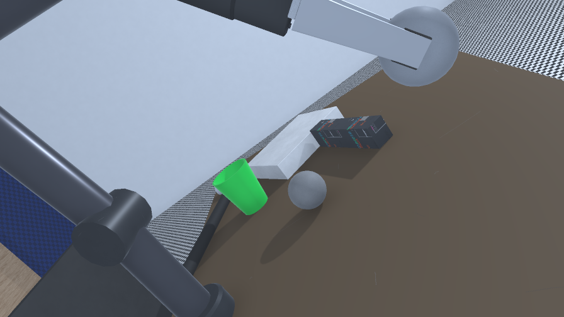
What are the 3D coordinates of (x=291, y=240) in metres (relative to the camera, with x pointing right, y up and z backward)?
(0.015, -0.126, -0.584)

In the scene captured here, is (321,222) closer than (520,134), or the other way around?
(520,134)

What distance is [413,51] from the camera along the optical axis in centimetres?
29.2

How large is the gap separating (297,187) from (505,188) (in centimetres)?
28.4

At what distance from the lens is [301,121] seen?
927mm

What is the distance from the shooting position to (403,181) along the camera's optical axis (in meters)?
0.530

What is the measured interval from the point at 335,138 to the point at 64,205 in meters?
0.479

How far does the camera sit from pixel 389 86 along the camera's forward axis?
87.0 centimetres

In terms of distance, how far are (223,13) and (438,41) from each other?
6.88 inches

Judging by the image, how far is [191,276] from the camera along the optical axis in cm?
51.2

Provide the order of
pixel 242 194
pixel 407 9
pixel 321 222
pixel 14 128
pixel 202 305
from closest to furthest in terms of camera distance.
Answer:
1. pixel 407 9
2. pixel 14 128
3. pixel 202 305
4. pixel 321 222
5. pixel 242 194

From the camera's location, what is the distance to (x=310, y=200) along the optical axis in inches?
23.21

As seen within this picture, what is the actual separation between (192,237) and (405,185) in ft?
7.895

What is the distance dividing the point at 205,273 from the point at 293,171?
26.6cm

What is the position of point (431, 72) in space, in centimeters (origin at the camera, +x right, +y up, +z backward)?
(12.2, 7.0, -31.0)

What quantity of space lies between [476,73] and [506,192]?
33.2cm

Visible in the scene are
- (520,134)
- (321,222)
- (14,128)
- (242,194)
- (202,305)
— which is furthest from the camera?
(242,194)

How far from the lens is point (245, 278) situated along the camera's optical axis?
576 millimetres

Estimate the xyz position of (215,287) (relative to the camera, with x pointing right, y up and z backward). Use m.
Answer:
(-0.093, -0.181, -0.534)

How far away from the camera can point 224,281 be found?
60.8cm

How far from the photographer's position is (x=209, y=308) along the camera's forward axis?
0.500m

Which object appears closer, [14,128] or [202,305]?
[14,128]

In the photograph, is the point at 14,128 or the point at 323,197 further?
the point at 323,197
